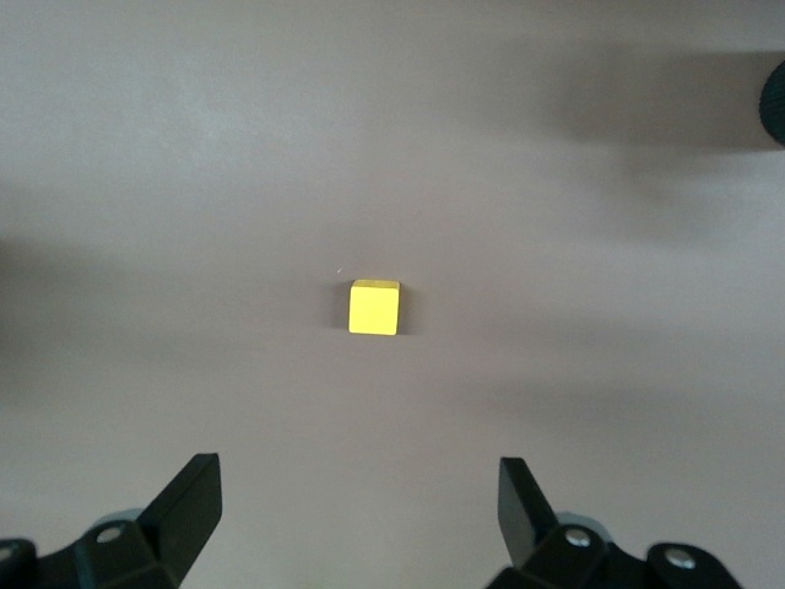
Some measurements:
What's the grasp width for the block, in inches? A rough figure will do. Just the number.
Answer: 2
